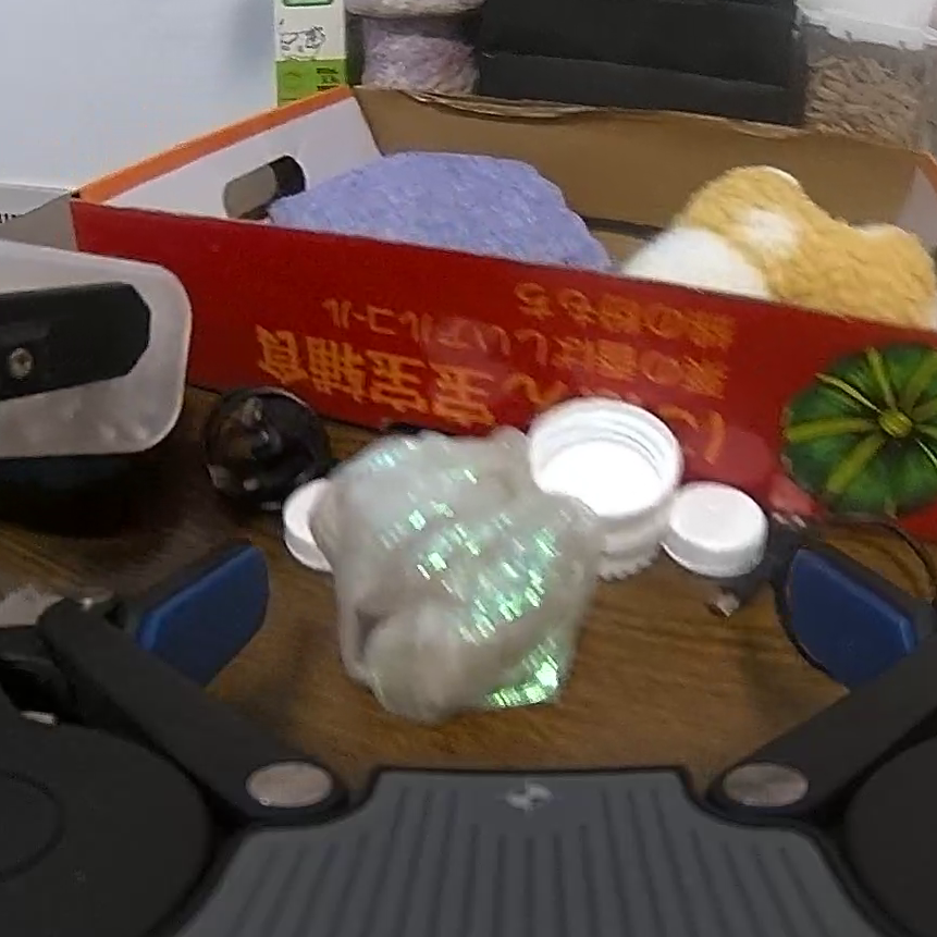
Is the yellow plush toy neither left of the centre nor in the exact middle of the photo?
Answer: Yes.
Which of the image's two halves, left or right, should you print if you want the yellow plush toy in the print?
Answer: Right.
